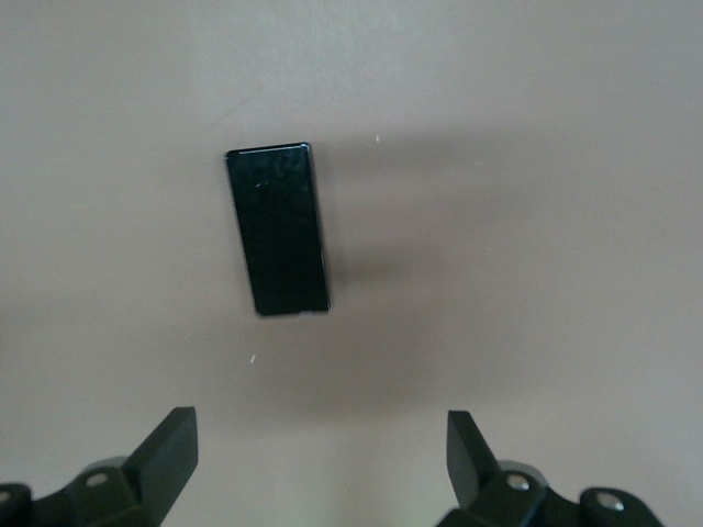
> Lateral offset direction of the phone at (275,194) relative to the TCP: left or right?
The answer is left.
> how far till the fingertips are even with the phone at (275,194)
21.6 cm along the approach axis.
